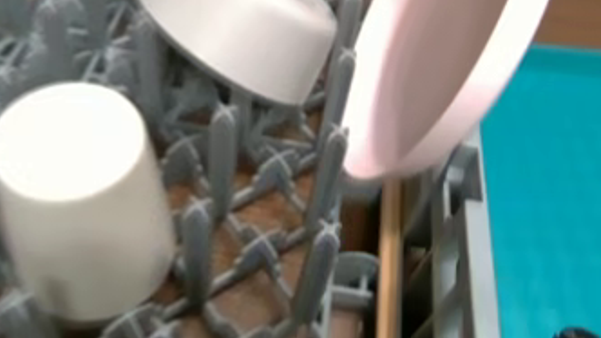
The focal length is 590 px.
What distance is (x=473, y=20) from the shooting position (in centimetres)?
29.0

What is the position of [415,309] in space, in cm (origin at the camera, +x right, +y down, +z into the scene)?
(5.6, 6.9, 29.4)

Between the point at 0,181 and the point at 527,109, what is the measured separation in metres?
0.347

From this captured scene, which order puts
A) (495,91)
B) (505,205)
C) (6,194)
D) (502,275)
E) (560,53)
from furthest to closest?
(560,53)
(505,205)
(502,275)
(495,91)
(6,194)

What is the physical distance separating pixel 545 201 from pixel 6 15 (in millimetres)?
370

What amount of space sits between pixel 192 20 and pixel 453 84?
0.417 ft

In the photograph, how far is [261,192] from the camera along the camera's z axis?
339mm

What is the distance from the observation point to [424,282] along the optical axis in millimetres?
283

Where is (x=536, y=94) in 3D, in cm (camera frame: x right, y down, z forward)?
(17.0, -5.4, 43.1)

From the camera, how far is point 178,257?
0.299 metres

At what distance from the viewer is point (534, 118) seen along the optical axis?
417 mm

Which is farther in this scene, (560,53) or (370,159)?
(560,53)

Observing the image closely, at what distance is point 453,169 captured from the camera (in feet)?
0.879

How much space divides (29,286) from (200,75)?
18.4 centimetres

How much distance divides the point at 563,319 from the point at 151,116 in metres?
0.256

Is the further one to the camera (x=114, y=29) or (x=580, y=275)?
(x=114, y=29)

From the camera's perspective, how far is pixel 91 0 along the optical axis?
34.8 cm

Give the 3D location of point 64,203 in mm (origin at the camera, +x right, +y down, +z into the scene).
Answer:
(-82, 12, 200)

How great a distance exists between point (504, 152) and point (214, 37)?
8.47 inches

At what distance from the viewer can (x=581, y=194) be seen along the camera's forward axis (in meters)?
0.382

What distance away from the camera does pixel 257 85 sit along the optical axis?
0.296 m

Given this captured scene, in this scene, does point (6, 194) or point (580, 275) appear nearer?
point (6, 194)

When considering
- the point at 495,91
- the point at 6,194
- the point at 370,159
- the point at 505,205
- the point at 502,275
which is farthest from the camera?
the point at 505,205
